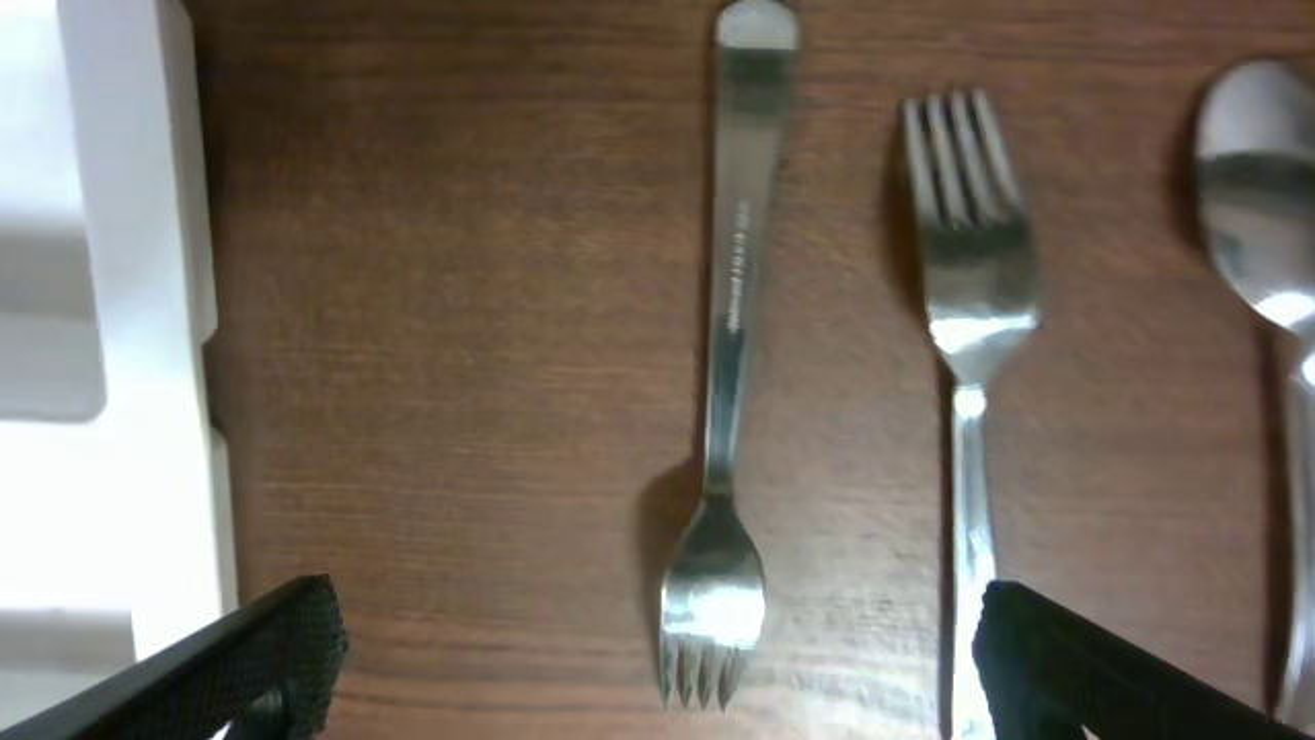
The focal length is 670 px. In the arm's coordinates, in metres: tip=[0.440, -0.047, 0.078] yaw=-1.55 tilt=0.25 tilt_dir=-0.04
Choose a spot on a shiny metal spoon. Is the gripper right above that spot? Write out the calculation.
Shiny metal spoon: pixel (1258, 116)
Where the gripper would land: (648, 439)
Error right in the picture ~ 0.148 m
Error up in the picture ~ 0.082 m
Picture right, in the arm's axes = (cos(yaw), sin(yaw)) = (cos(-1.55), sin(-1.55)) = (0.021, -1.000)
Picture up, in the arm's axes = (-sin(yaw), cos(yaw)) = (1.000, 0.021)
Move = error right * picture right + error up * picture up = 0.148 * (0.021, -1.000) + 0.082 * (1.000, 0.021) = (0.085, -0.146) m
Target = tip + move = (0.440, -0.047) + (0.085, -0.146) = (0.525, -0.193) m
Distance to move = sqrt(0.085**2 + (-0.146)**2) = 0.169 m
Lined up (within 0.02 m)? 0.169 >= 0.02, so no
